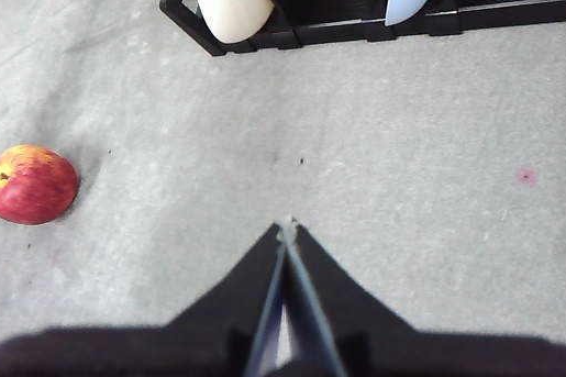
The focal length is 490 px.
finger-to-apple gap: 39.2 cm.
